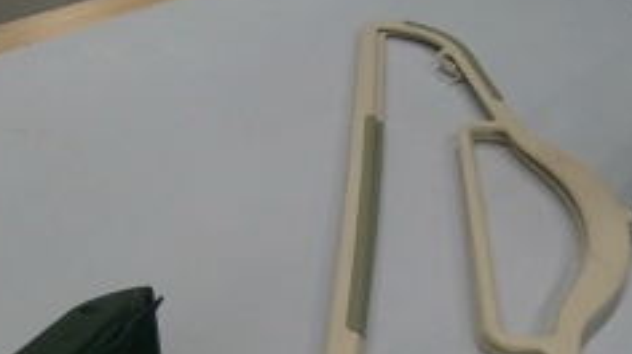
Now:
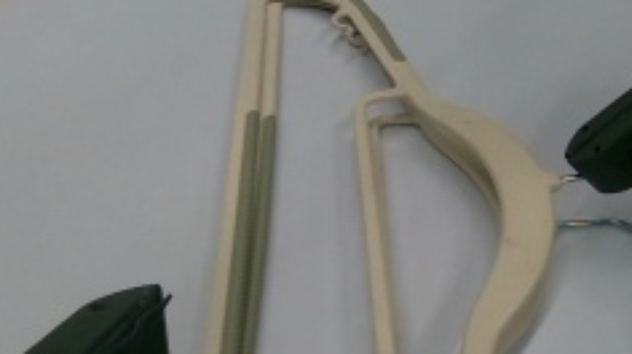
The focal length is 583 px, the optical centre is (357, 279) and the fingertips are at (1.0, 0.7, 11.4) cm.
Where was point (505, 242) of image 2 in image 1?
[590, 255]
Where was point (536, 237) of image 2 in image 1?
[617, 255]
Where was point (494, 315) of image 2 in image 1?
[582, 306]
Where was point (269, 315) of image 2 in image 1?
[385, 278]
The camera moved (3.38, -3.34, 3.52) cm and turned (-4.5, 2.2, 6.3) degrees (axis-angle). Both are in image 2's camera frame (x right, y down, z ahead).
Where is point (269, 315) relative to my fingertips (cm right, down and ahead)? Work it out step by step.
Match in image 1: (385, 278)
Lens distortion: small
Corrected for the turn = (385, 278) rotated by (4.5, -2.2, -6.3) degrees = (360, 230)
Parallax in x = 360 - 269 = 91 px
Pixels from centre = 360 - 357 = 3 px
Depth = (focal length * move right - pixels from centre * move ahead) / parallax = (583 * 3.38 - 3 * 3.52) / 91 = (1970.54 - 10.56) / 91 = 1959.98 / 91 = 21.5 cm
Right of the camera = (x - centre x) * depth / focal length = (269 - 357) * 21.5 / 583 = -3.2 cm
Down from the camera = (y - centre y) * depth / focal length = (315 - 279) * 21.5 / 583 = 1.3 cm
Offset = (right, down, depth) - fingertips = (-3.2, 1.3, 21.5) - (1.0, 0.7, 11.4) = (-4.2, 0.6, 10.1) cm
Between the fingers? no
